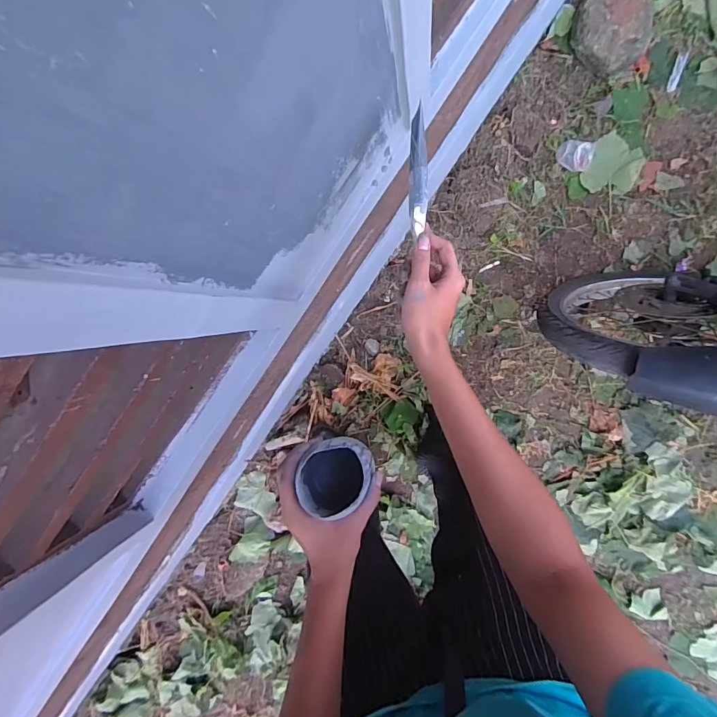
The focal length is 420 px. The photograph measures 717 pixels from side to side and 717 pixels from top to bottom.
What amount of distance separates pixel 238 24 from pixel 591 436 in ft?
4.313

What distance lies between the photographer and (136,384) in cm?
46.7

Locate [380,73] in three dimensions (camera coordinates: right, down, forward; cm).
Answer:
(2.3, -29.4, 40.7)

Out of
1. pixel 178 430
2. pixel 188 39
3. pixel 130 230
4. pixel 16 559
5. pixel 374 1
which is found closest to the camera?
pixel 188 39

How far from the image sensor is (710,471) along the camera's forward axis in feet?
3.902

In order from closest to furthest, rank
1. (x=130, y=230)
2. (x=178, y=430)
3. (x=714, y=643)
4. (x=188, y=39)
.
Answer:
(x=188, y=39) < (x=130, y=230) < (x=178, y=430) < (x=714, y=643)

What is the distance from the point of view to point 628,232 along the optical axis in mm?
1149

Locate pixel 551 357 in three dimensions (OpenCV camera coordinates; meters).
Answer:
(0.569, -0.013, 1.219)

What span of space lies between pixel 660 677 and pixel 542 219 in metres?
1.158

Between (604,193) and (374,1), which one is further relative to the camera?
(604,193)

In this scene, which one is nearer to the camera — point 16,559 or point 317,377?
point 16,559

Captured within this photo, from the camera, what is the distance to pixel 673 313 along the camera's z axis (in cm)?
87.8

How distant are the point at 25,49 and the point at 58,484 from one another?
473 millimetres

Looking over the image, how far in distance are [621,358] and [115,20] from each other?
86.9 cm

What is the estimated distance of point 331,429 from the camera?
50.66 inches

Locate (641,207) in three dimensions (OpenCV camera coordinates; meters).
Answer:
(0.819, -0.440, 1.148)

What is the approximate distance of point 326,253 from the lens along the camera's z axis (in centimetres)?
62.1

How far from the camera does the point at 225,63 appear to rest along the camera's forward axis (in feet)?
0.770

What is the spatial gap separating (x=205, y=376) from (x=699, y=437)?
1326 mm

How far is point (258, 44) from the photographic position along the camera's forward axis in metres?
0.245

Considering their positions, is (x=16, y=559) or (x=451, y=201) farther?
(x=451, y=201)

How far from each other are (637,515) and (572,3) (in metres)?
1.439

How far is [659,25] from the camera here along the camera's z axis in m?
1.040
